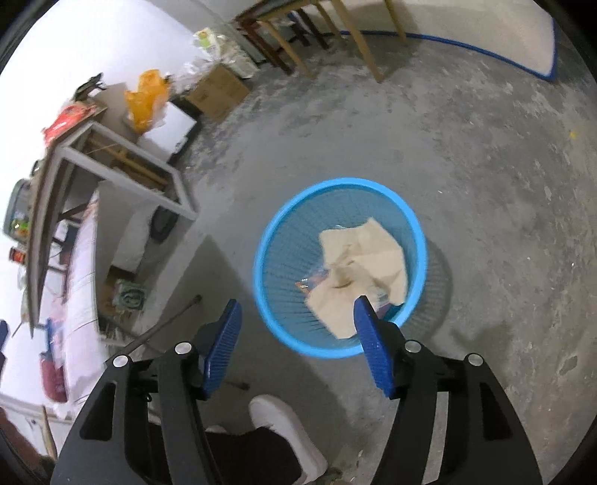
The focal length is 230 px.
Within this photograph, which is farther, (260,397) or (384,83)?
(384,83)

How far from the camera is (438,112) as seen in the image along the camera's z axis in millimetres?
474

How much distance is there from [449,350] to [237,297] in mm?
576

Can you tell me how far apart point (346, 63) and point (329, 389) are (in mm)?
1167

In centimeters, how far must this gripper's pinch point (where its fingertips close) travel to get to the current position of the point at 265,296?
21.5

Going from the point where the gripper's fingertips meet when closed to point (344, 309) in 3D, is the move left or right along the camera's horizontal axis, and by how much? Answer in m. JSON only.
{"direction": "right", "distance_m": 0.076}

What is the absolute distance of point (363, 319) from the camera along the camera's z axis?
0.10 meters

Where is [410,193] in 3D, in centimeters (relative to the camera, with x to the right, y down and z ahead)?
(26.3, -12.4, 47.1)

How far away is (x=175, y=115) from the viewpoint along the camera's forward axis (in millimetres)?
1195

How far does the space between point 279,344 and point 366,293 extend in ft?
1.02

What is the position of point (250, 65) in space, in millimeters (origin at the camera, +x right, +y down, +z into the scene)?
(-301, -1219, 1168)

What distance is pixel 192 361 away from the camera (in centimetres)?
6.9

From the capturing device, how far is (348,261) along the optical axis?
36.3 centimetres

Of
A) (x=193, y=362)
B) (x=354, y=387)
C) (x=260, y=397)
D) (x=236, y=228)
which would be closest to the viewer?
(x=193, y=362)

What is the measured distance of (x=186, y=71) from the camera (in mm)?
912

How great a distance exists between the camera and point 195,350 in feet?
0.24

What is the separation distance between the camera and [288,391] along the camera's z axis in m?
0.49

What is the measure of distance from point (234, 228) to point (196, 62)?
43.11 inches

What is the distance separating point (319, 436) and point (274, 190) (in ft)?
2.33

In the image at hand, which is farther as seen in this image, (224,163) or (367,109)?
(224,163)

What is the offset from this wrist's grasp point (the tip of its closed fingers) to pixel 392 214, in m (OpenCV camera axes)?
(0.135, -0.083, 0.170)

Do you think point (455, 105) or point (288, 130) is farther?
point (288, 130)

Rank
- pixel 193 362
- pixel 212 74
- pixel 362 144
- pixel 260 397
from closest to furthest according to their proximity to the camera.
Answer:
pixel 193 362
pixel 260 397
pixel 362 144
pixel 212 74

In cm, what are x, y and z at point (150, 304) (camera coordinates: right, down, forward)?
(-75.7, 30.0, 100.0)

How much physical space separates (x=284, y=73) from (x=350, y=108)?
0.63m

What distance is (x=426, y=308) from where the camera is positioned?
1.261ft

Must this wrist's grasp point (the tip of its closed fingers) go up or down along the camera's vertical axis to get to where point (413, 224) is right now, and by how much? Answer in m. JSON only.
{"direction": "up", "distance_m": 0.064}
